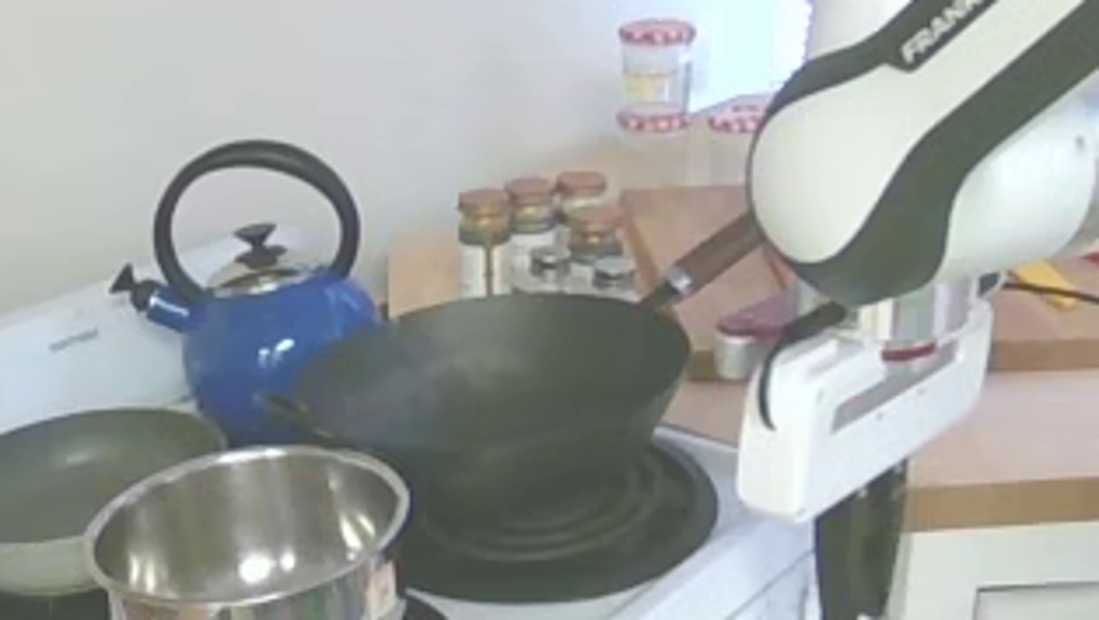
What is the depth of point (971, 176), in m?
0.505
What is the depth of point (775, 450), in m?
0.647
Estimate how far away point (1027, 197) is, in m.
0.534
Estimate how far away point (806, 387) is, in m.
0.636
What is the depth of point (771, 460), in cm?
64.9
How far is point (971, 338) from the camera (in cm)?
74.3
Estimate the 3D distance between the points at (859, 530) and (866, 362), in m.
0.100
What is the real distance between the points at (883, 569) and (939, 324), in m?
0.161
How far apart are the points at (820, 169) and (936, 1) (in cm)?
7.5
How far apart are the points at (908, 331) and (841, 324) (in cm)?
3.0
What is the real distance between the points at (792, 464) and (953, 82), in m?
0.216
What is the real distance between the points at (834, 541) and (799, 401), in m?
0.116
